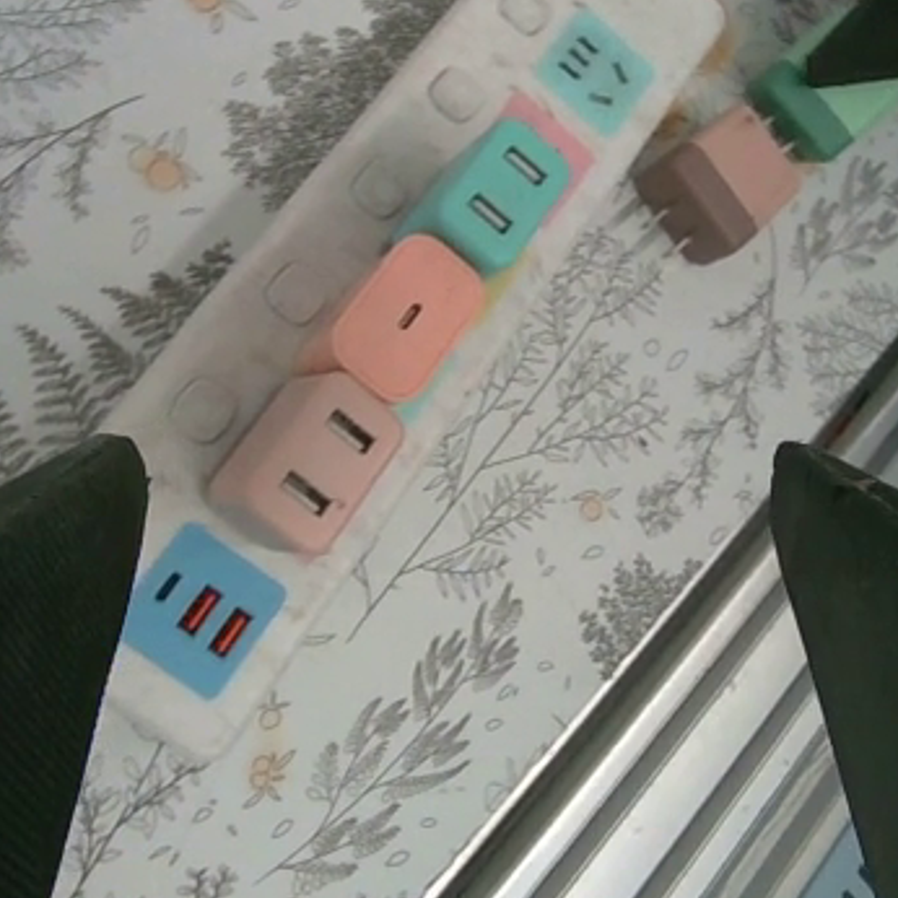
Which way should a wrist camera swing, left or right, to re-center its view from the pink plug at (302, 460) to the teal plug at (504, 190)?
Right.
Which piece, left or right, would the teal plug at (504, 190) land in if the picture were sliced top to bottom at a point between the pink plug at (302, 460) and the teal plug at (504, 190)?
Right.
